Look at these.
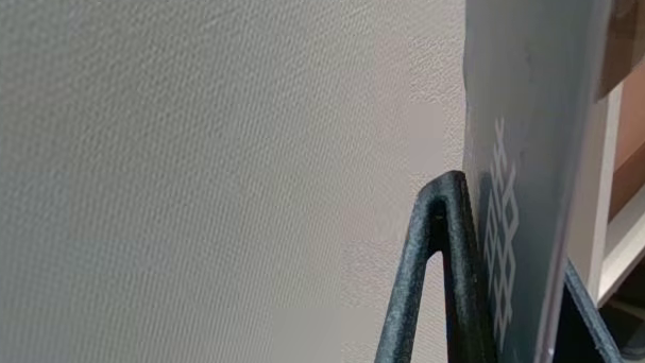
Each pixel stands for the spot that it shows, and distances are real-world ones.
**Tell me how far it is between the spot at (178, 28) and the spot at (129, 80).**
1.7 cm

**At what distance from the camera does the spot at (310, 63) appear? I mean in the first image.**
20.1 cm

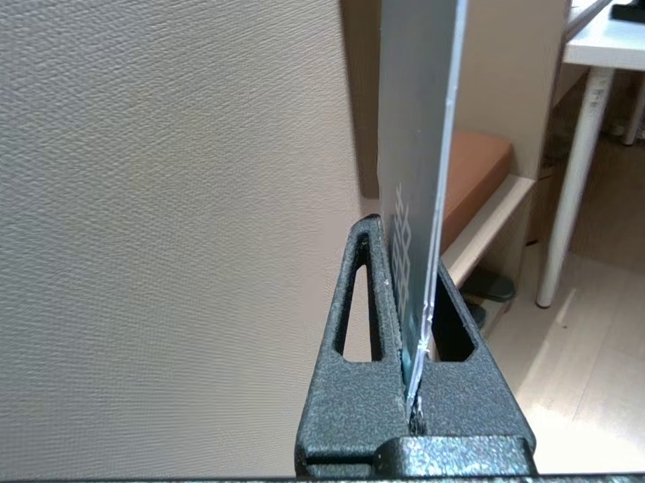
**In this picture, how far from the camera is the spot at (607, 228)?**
142.3 cm

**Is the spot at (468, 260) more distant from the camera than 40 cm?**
Yes

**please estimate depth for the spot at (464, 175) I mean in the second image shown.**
90.0 cm

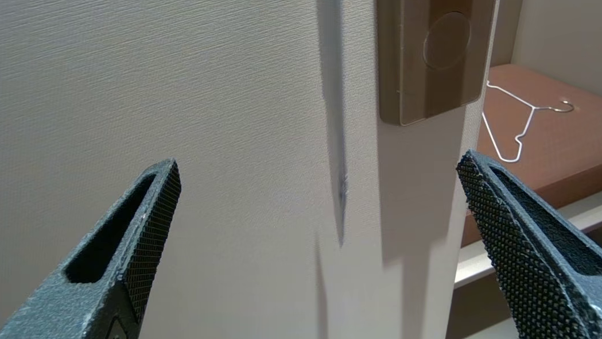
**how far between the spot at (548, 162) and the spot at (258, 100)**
71.8 cm

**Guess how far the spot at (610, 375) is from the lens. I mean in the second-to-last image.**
105.7 cm

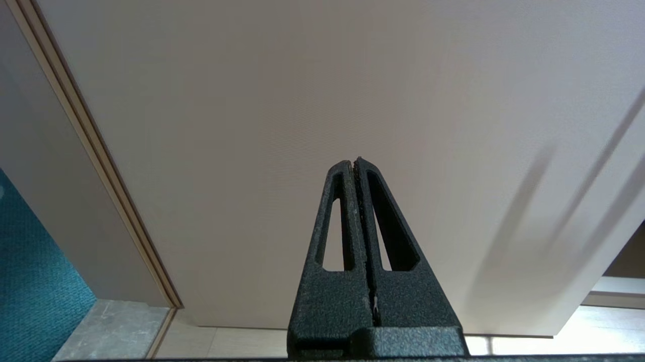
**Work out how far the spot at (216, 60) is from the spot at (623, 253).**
122.5 cm

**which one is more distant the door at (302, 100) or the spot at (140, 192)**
The spot at (140, 192)

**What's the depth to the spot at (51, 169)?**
72.6 cm

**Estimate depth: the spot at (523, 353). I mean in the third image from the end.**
114.4 cm

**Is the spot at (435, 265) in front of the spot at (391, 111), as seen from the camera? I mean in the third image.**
No

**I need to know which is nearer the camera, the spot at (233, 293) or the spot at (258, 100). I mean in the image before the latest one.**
The spot at (258, 100)

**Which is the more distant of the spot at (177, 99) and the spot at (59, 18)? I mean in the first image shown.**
The spot at (177, 99)

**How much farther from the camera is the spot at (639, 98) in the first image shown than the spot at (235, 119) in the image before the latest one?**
71.0 cm

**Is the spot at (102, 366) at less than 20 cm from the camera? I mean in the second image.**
Yes

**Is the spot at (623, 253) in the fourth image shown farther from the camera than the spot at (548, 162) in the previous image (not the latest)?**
Yes

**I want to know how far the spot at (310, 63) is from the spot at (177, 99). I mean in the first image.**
4.2 cm

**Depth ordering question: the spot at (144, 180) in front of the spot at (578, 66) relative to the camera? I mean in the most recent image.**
No

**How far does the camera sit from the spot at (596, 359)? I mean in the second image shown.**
109.8 cm

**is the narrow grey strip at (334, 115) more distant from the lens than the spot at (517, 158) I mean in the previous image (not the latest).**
No

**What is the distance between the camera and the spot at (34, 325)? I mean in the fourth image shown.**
110.3 cm

